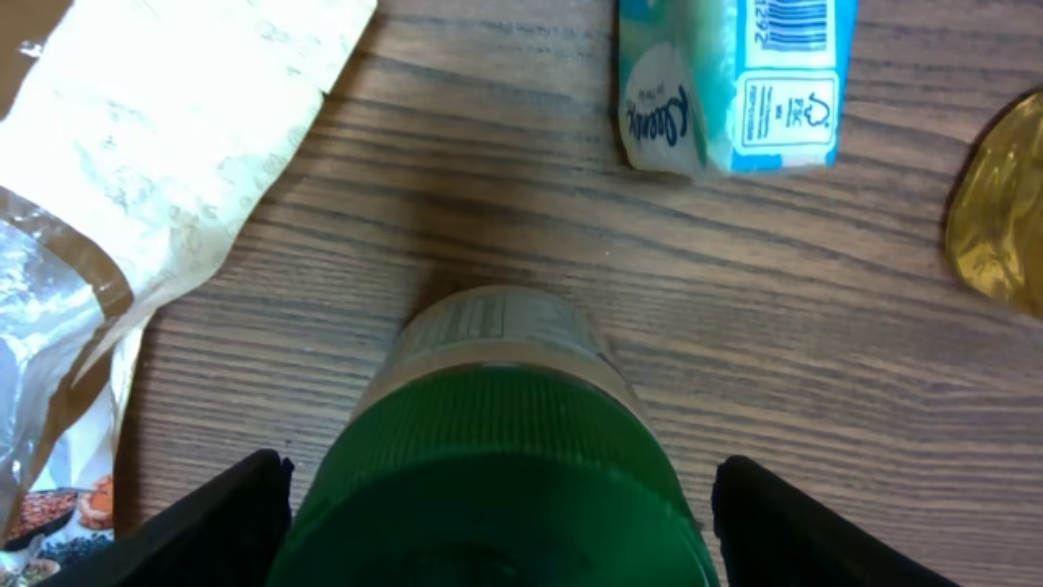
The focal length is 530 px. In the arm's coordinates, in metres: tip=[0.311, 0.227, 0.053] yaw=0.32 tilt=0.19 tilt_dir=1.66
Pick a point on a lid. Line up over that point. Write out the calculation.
Lid: pixel (497, 480)
Where the gripper would land: (508, 361)
Offset right in the image ~ -0.004 m
Offset up in the image ~ 0.018 m (measured parallel to the ground, though from here the point appears below the landing spot)
Image right, in the arm's axes = (cos(yaw), sin(yaw)) = (cos(0.32), sin(0.32)) = (0.949, 0.315)
Image up, in the arm's axes = (-sin(yaw), cos(yaw)) = (-0.315, 0.949)
Move = offset right * image right + offset up * image up = -0.004 * (0.949, 0.315) + 0.018 * (-0.315, 0.949) = (-0.009, 0.016) m
New position = tip + move = (0.311, 0.227) + (-0.009, 0.016) = (0.302, 0.243) m
Length of the move = sqrt((-0.009)**2 + 0.016**2) = 0.018 m
Lined up before the move (within 0.02 m)? 0.018 < 0.02, so yes
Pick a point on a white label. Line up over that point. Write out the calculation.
White label: pixel (787, 100)
Where the gripper would land: (508, 361)
Offset right in the image ~ 0.044 m
Offset up in the image ~ 0.066 m
Image right, in the arm's axes = (cos(yaw), sin(yaw)) = (cos(0.32), sin(0.32)) = (0.949, 0.315)
Image up, in the arm's axes = (-sin(yaw), cos(yaw)) = (-0.315, 0.949)
Move = offset right * image right + offset up * image up = 0.044 * (0.949, 0.315) + 0.066 * (-0.315, 0.949) = (0.021, 0.076) m
New position = tip + move = (0.311, 0.227) + (0.021, 0.076) = (0.332, 0.303) m
Length of the move = sqrt(0.021**2 + 0.076**2) = 0.079 m
Lined up before the move (within 0.02 m)? 0.079 >= 0.02, so no
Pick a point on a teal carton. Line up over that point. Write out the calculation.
Teal carton: pixel (734, 66)
Where the gripper would land: (508, 361)
Offset right in the image ~ 0.035 m
Offset up in the image ~ 0.071 m
Image right, in the arm's axes = (cos(yaw), sin(yaw)) = (cos(0.32), sin(0.32)) = (0.949, 0.315)
Image up, in the arm's axes = (-sin(yaw), cos(yaw)) = (-0.315, 0.949)
Move = offset right * image right + offset up * image up = 0.035 * (0.949, 0.315) + 0.071 * (-0.315, 0.949) = (0.011, 0.078) m
New position = tip + move = (0.311, 0.227) + (0.011, 0.078) = (0.322, 0.305) m
Length of the move = sqrt(0.011**2 + 0.078**2) = 0.079 m
Lined up before the move (within 0.02 m)? 0.079 >= 0.02, so no
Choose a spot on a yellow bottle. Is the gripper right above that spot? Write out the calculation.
Yellow bottle: pixel (994, 233)
Where the gripper would land: (508, 361)
Offset right in the image ~ 0.120 m
Offset up in the image ~ 0.039 m
Image right, in the arm's axes = (cos(yaw), sin(yaw)) = (cos(0.32), sin(0.32)) = (0.949, 0.315)
Image up, in the arm's axes = (-sin(yaw), cos(yaw)) = (-0.315, 0.949)
Move = offset right * image right + offset up * image up = 0.120 * (0.949, 0.315) + 0.039 * (-0.315, 0.949) = (0.102, 0.075) m
New position = tip + move = (0.311, 0.227) + (0.102, 0.075) = (0.413, 0.302) m
Length of the move = sqrt(0.102**2 + 0.075**2) = 0.127 m
Lined up (within 0.02 m)? 0.127 >= 0.02, so no
